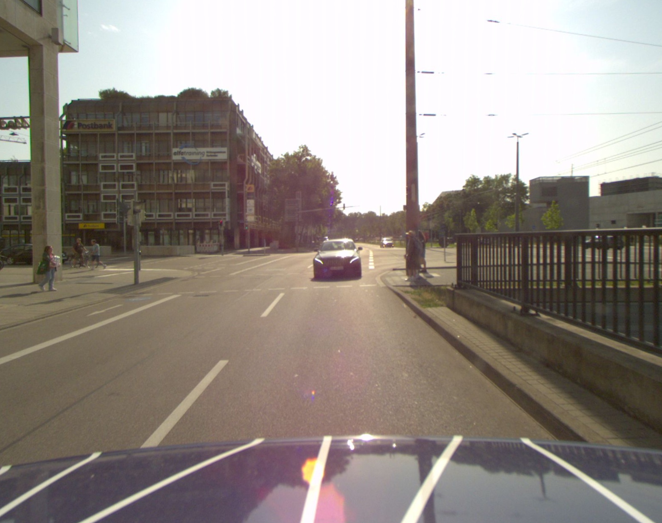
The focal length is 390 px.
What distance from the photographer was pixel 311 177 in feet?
188

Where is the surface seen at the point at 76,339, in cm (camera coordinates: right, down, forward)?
(-466, 142, 709)

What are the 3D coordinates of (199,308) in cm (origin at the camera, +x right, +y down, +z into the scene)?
(-336, 118, 987)

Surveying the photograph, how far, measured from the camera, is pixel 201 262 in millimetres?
27118

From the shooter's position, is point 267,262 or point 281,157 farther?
point 281,157

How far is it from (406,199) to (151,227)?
158ft

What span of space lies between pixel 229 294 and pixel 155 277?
7.58 meters

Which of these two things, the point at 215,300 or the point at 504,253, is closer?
the point at 504,253

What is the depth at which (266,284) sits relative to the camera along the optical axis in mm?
14211

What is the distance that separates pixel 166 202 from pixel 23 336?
49107 mm

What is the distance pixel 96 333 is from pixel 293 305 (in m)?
4.24

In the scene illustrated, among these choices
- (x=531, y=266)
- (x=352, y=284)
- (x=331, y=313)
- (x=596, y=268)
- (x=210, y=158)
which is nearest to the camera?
(x=596, y=268)

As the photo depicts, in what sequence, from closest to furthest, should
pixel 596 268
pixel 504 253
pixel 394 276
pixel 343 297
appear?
pixel 596 268 → pixel 504 253 → pixel 343 297 → pixel 394 276

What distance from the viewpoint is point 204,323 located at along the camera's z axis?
8.04 meters

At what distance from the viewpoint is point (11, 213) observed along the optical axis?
55503 millimetres

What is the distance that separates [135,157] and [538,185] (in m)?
73.0

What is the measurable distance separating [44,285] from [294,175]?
47149 millimetres

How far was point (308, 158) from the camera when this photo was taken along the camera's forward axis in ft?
207

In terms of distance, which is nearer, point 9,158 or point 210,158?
point 210,158

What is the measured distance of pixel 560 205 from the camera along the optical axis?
7615cm

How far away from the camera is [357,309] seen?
870 cm

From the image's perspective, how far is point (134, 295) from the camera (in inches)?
502

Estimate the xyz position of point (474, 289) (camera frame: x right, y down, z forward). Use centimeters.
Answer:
(249, 47, 674)
